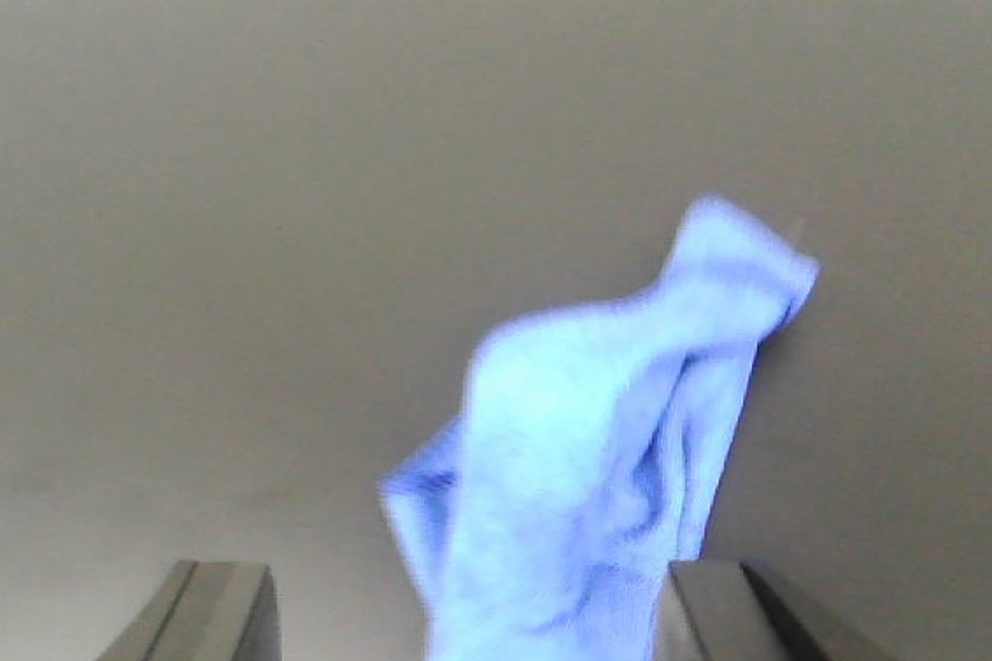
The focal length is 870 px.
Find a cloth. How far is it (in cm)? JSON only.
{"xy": [540, 518], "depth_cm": 26.4}
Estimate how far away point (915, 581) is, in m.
0.28
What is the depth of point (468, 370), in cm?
32.9
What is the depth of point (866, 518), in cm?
29.2
